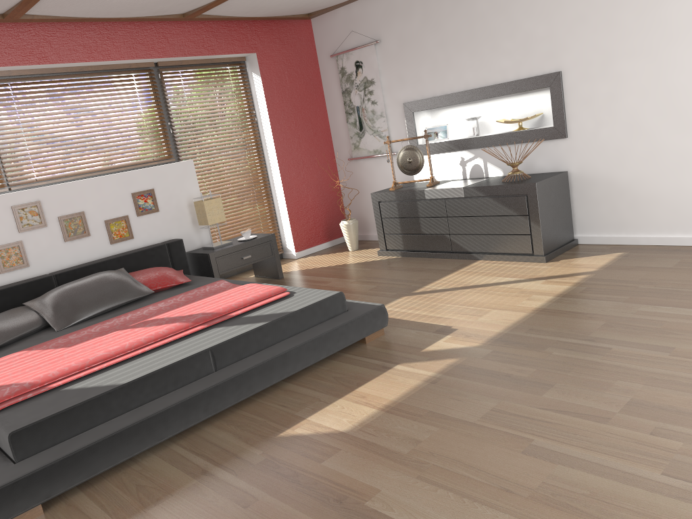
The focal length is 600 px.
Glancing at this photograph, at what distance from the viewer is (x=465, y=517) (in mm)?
1860

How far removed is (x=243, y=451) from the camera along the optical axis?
8.24 ft

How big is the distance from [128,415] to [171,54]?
3.71 m

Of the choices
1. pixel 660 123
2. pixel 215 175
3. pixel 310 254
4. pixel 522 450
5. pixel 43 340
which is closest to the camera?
pixel 522 450

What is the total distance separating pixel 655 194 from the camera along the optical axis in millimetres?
4359

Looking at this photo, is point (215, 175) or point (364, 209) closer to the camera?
point (215, 175)

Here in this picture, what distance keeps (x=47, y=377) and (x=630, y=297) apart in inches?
123

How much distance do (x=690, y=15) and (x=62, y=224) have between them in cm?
467

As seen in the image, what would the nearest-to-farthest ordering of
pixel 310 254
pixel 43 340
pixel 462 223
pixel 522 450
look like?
pixel 522 450 → pixel 43 340 → pixel 462 223 → pixel 310 254

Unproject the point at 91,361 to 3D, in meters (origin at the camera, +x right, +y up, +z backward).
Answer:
(-1.24, -0.49, -2.91)

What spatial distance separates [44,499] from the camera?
2288mm

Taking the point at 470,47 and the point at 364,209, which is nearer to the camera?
the point at 470,47

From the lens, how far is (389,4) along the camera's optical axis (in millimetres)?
5580

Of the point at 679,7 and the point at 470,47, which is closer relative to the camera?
the point at 679,7

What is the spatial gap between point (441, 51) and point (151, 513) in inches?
176

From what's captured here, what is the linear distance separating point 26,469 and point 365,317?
183cm

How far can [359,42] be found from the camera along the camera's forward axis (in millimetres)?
5969

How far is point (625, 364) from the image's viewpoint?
2.67 meters

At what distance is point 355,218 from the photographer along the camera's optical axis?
6.16 meters

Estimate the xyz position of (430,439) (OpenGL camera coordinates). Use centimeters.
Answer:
(33, -70, -234)

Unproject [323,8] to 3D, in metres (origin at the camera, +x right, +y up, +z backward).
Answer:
(-0.22, 2.40, -5.73)

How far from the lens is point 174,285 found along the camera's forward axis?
14.5ft

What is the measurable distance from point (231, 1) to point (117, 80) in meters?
1.24
